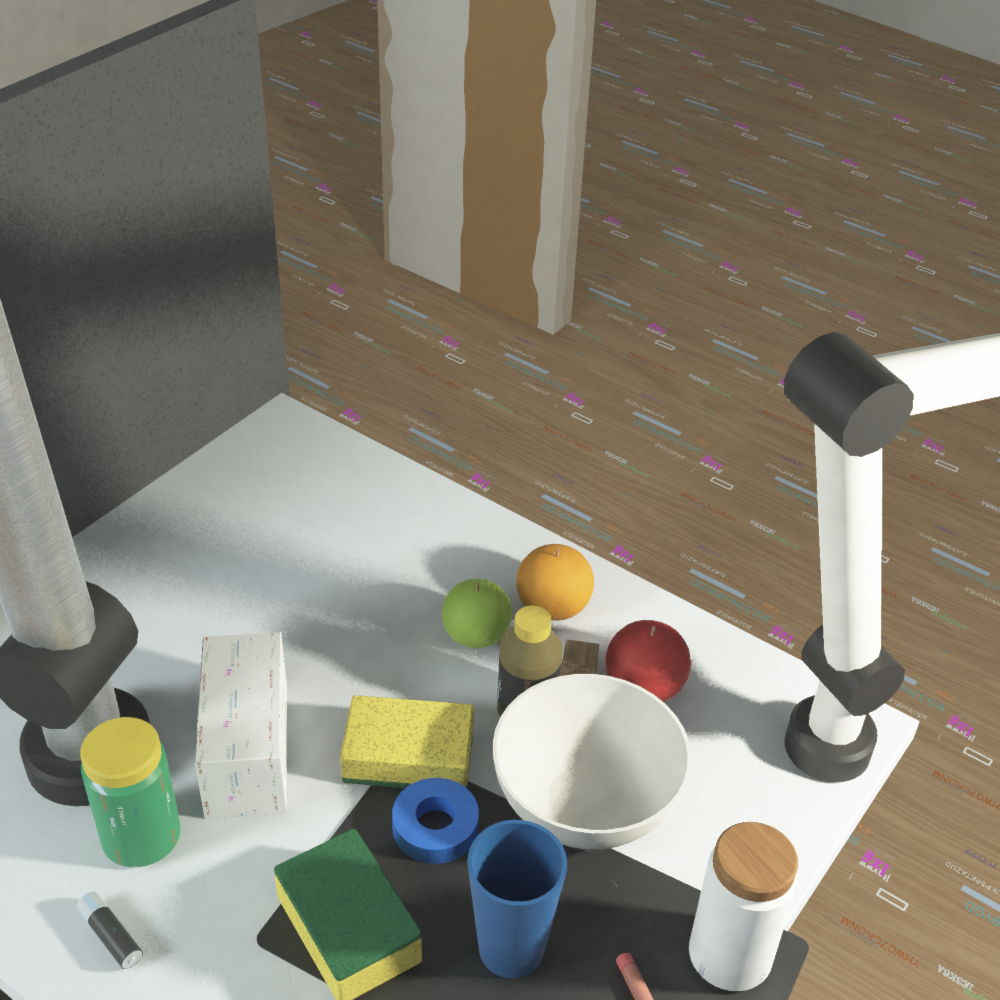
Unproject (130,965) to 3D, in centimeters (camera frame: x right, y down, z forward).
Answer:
(-27.2, 34.3, 102.3)

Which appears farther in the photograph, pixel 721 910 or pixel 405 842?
pixel 405 842

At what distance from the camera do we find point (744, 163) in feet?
11.425

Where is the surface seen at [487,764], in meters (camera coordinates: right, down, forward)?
(-0.011, 0.223, 1.174)

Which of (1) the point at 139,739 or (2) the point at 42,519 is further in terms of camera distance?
(1) the point at 139,739

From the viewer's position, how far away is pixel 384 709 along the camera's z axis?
3.829 feet

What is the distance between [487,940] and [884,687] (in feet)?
1.222

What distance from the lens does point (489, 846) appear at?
3.271 feet

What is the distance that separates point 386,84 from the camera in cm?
280.4

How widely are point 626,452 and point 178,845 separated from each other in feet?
5.375

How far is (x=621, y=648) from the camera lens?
1.198 metres

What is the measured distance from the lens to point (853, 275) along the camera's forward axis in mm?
3111

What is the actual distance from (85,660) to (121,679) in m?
0.188

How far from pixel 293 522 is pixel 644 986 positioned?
0.591 metres

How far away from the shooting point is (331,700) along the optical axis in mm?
1221

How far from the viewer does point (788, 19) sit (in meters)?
4.156

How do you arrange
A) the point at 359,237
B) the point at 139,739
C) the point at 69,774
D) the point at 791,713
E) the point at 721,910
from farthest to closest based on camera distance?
the point at 359,237
the point at 791,713
the point at 69,774
the point at 139,739
the point at 721,910
